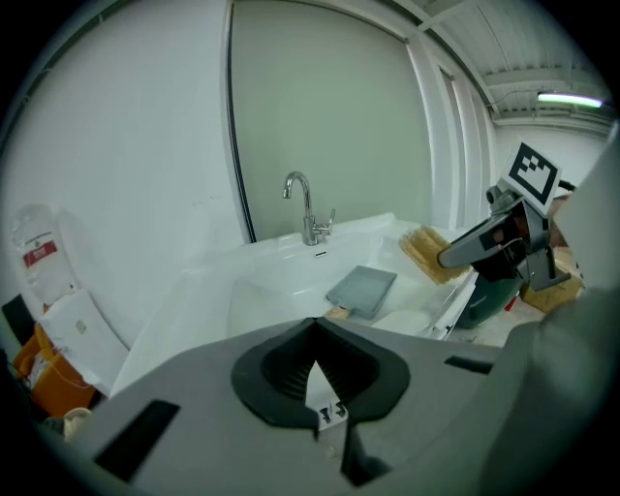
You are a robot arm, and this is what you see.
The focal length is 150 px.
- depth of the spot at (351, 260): 568 mm
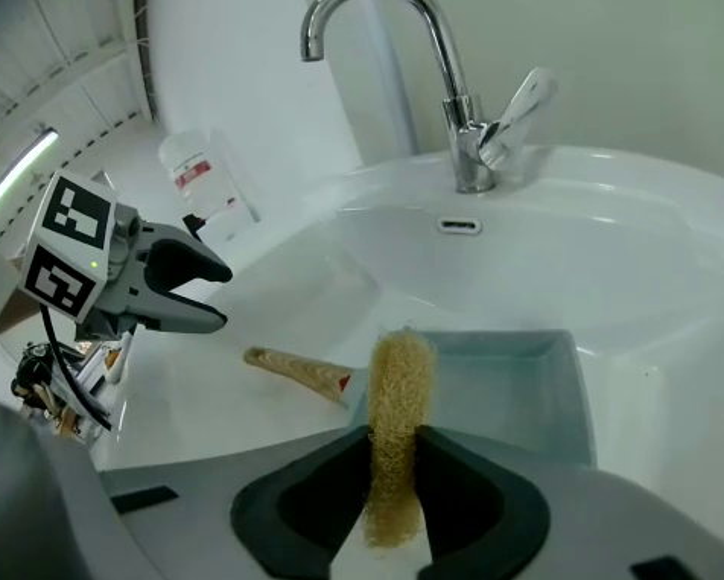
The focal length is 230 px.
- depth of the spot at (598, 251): 139 mm
